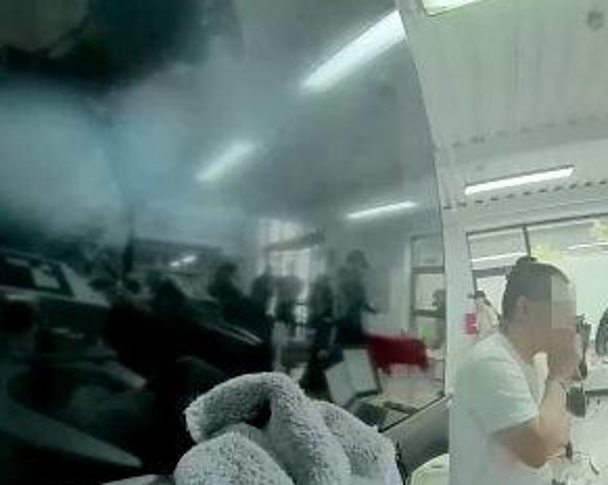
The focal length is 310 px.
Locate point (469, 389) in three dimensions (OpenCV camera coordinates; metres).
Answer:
(0.499, 0.401, 0.829)

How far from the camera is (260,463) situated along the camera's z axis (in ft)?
0.261

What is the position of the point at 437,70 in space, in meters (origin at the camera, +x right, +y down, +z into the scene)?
(1.075, -1.387, 2.461)

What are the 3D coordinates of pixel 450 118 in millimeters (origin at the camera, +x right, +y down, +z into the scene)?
(1427, -1237, 3076)

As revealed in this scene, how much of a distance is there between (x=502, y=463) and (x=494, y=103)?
3.130 metres

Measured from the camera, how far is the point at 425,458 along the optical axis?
37.95 inches

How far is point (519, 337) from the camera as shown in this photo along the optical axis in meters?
0.855

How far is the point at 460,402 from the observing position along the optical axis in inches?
33.61

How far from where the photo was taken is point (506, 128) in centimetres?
322.8

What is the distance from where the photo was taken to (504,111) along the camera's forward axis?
296.5 centimetres

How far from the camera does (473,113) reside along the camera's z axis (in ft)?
9.894

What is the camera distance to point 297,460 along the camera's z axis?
0.083m

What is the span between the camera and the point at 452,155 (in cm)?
354.6
